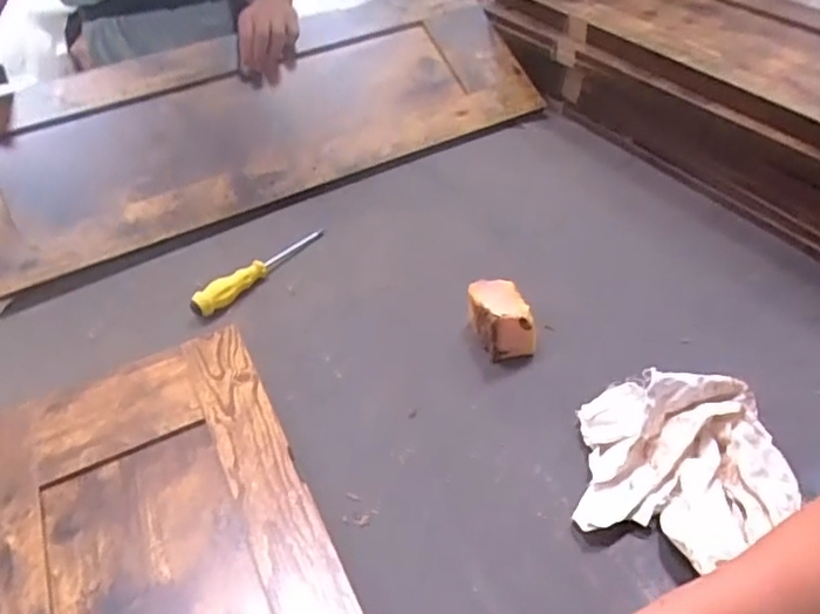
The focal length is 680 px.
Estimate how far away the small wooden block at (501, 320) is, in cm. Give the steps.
Edges: (501, 278), (501, 361)
True size across the line of sight ≈ 8.2 cm
Apparent size = 361 - 278 = 83 px
Distance = focal length · true size / apparent size = 680 · 8.2 / 83 = 67.2 cm
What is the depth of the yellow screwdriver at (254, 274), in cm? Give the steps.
Edges: (194, 313), (319, 230)
True size across the line of sight ≈ 17.6 cm
Apparent size = √((319 - 194)² + (313 - 230)²) = 150 px
Distance = focal length · true size / apparent size = 680 · 17.6 / 150 = 79.8 cm
